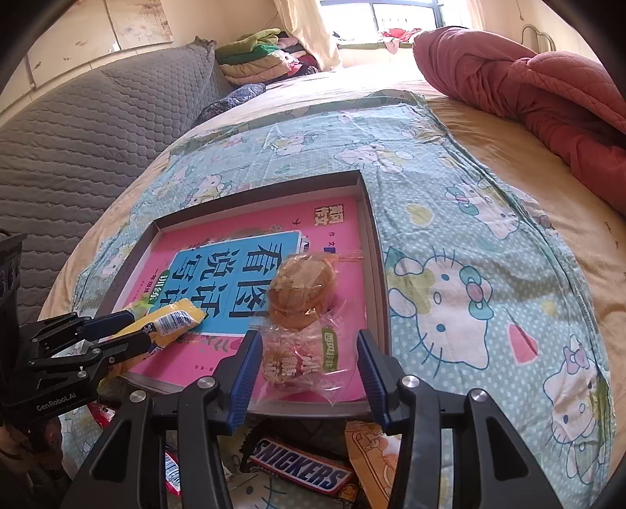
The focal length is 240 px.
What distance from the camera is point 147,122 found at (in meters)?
0.68

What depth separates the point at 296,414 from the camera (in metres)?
0.10

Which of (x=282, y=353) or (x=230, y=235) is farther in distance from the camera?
(x=230, y=235)

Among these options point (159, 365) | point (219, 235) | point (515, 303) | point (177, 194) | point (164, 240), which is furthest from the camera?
point (177, 194)

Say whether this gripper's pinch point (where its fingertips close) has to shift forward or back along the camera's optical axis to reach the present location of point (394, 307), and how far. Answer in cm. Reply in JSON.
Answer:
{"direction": "forward", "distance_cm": 4.0}

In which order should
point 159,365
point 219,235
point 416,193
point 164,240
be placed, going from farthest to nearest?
point 164,240, point 219,235, point 416,193, point 159,365

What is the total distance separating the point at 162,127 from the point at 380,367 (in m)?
1.18

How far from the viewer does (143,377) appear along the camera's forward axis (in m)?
0.16

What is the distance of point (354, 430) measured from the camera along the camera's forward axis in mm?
97

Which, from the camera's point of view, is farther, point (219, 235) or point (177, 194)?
point (177, 194)

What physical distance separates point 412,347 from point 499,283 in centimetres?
10.1

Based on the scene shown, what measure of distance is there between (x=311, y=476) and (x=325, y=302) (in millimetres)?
111

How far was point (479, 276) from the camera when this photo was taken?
166 millimetres

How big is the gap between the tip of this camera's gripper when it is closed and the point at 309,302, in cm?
2.9

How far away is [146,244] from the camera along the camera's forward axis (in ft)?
0.95

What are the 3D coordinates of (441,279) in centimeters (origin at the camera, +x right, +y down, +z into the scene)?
(10.5, 0.4, 17.3)

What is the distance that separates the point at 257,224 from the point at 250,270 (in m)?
0.07

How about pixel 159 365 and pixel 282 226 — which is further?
pixel 282 226

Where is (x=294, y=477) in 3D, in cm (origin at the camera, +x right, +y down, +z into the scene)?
(-0.9, 10.9, 9.5)

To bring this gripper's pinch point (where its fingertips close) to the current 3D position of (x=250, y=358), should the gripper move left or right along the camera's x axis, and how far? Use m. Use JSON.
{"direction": "left", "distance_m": 0.027}

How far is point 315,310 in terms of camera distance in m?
0.15

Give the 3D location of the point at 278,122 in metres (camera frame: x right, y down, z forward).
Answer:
(-0.080, -0.384, 0.518)

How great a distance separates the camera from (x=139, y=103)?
0.62 metres

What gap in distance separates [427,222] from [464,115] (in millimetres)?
435

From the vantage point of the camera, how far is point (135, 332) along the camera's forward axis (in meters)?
0.15

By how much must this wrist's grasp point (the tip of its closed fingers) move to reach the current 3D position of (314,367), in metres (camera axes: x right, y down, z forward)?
(0.001, 0.012, -0.010)

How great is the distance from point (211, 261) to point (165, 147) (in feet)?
3.02
